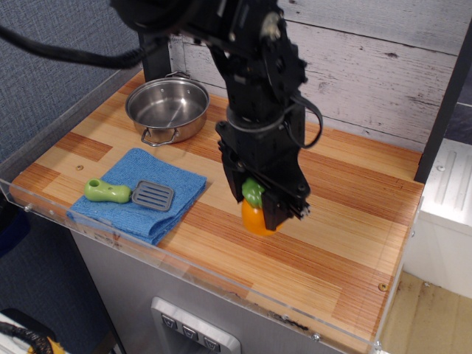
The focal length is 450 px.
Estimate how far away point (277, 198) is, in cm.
32.6
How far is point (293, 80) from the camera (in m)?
0.284
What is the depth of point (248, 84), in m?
0.272
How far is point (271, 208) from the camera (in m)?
0.336
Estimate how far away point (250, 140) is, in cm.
30.8
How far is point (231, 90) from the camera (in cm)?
28.5
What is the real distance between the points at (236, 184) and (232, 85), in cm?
11.4
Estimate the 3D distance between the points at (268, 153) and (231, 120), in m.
0.039
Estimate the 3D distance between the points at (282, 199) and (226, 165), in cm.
6.2
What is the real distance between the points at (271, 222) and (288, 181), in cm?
5.2
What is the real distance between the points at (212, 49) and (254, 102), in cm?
4.1
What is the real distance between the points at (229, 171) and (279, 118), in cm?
8.7
